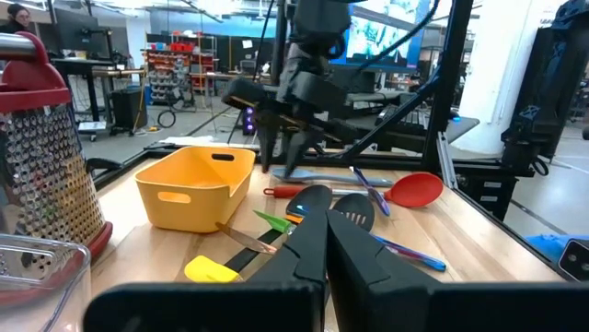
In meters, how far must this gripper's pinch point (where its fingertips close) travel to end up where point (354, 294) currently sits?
0.042

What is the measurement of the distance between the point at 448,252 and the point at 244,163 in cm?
36.9

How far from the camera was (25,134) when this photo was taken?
275mm

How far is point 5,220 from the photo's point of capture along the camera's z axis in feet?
0.884

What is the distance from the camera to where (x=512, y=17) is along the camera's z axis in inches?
116.77

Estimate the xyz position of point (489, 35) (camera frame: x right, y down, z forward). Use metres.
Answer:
(2.052, -1.422, 3.149)

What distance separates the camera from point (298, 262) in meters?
0.066

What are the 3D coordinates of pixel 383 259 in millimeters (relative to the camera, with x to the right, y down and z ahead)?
(20, 21, 68)

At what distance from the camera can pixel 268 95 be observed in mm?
373

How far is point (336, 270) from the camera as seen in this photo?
0.084m

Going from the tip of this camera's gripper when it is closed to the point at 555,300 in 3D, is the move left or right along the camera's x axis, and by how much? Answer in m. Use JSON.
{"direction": "right", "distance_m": 0.021}

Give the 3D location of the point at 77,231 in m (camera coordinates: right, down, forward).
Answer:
(-0.245, 0.069, 0.329)

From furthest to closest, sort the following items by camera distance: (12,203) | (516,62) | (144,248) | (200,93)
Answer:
(200,93) > (516,62) > (144,248) > (12,203)

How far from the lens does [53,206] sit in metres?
0.304

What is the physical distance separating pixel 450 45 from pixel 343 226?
72.2 centimetres

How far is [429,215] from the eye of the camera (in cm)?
50.5

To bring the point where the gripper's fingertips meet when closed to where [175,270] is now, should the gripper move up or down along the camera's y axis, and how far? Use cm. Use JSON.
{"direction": "down", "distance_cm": 9.5}

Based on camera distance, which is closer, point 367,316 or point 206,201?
point 367,316

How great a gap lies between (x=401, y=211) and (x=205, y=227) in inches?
12.67

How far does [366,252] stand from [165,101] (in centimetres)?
461.2

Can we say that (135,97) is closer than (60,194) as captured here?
No

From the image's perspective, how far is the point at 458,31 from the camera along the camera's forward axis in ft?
2.127

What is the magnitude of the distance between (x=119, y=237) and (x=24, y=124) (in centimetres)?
17.6

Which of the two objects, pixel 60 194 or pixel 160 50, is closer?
pixel 60 194

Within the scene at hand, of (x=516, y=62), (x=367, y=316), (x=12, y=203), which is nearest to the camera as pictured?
(x=367, y=316)

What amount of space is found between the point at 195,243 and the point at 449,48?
66.0 cm

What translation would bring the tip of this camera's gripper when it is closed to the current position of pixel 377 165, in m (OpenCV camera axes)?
(0.191, -0.027, 0.636)
